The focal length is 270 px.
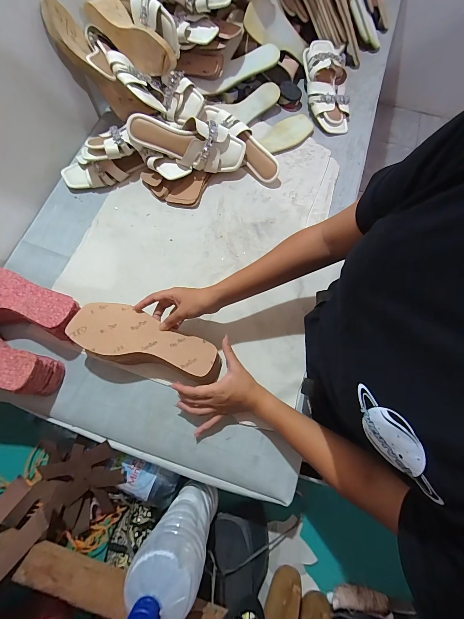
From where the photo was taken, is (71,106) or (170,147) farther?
(71,106)

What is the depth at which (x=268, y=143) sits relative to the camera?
0.627 meters

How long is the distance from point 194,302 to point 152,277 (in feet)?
0.611

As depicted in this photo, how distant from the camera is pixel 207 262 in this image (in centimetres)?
58.3

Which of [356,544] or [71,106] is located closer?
[356,544]

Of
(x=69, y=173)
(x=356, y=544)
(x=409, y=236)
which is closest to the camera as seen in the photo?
(x=409, y=236)

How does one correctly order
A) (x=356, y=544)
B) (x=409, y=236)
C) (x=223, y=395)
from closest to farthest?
1. (x=409, y=236)
2. (x=223, y=395)
3. (x=356, y=544)

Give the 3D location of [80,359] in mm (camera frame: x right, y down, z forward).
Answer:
(-283, 89, 555)

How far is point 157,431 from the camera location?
507 mm

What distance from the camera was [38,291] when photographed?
51.1cm

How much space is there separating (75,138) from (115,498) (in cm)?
80.6

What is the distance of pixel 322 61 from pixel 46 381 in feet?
2.959

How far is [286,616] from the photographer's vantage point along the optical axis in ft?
1.604

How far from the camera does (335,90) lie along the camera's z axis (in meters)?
0.616

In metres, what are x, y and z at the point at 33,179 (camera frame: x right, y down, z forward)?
(-0.442, -0.295, 0.625)

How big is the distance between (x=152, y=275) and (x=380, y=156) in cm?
163.1

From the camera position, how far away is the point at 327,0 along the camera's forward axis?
574mm

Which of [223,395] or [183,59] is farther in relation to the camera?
[183,59]

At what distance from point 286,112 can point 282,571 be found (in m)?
1.006

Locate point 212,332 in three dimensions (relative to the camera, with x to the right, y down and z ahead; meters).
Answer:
(-0.035, 0.040, 0.530)

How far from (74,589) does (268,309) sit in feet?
1.569

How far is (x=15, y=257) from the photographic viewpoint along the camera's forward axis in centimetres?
62.2

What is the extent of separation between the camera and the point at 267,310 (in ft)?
1.779
